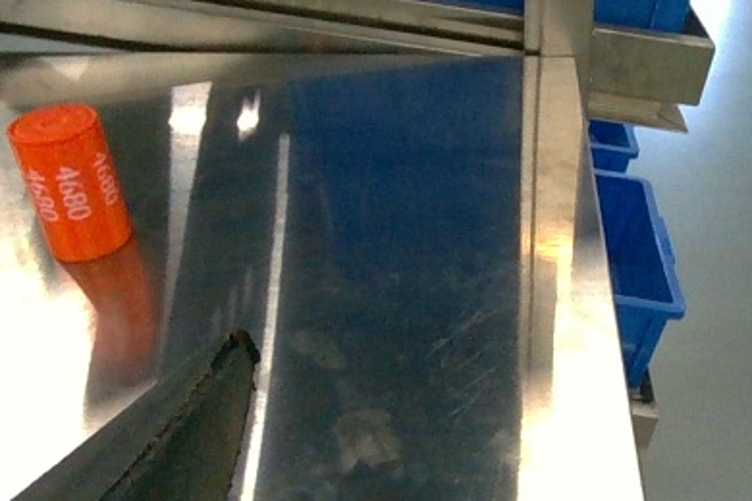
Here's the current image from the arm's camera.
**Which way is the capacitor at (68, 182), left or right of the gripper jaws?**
Left.

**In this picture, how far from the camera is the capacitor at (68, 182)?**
432 mm.

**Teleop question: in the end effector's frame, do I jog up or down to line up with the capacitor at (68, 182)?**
Down.

